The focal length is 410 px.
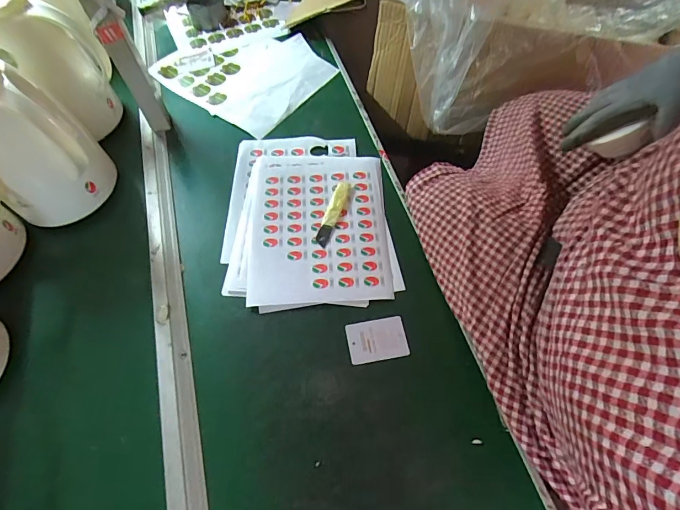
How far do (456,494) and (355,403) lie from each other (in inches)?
5.23

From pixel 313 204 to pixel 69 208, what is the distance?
351mm

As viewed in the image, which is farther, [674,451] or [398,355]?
[398,355]

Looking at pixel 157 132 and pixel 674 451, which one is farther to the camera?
pixel 157 132

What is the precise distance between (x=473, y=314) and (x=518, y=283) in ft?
0.193

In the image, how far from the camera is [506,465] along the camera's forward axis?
425mm

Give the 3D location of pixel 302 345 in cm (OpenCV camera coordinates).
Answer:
(-4.5, 11.0, 49.2)

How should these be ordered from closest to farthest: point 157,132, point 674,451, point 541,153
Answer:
point 674,451
point 541,153
point 157,132

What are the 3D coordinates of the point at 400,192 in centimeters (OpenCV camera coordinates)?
(9.1, -9.4, 61.3)

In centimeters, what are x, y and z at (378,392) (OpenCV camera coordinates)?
(4.4, 15.6, 46.0)

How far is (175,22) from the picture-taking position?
2.738ft

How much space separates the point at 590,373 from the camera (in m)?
0.259

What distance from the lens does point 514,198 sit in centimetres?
52.8

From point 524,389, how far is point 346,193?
1.120 feet

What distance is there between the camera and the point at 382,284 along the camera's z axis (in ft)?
1.729

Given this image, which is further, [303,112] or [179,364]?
[303,112]

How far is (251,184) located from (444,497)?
0.475 metres

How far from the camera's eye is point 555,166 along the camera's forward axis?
559 mm

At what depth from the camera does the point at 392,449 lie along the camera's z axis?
43.0 cm

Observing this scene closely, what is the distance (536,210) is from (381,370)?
0.881 feet

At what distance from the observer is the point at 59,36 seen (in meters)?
0.569

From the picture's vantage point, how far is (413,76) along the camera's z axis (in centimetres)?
74.9

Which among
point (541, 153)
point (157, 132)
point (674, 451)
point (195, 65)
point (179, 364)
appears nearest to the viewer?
point (674, 451)
